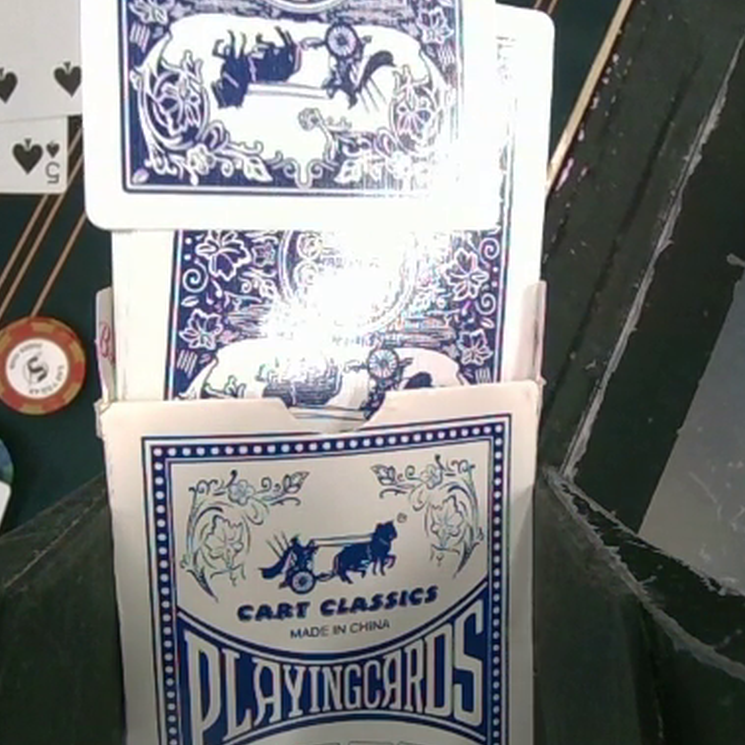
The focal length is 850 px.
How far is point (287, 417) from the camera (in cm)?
12.0
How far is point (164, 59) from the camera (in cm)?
11.6
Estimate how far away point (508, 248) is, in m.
0.13
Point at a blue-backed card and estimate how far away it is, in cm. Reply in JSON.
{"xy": [291, 97], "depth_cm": 12.1}
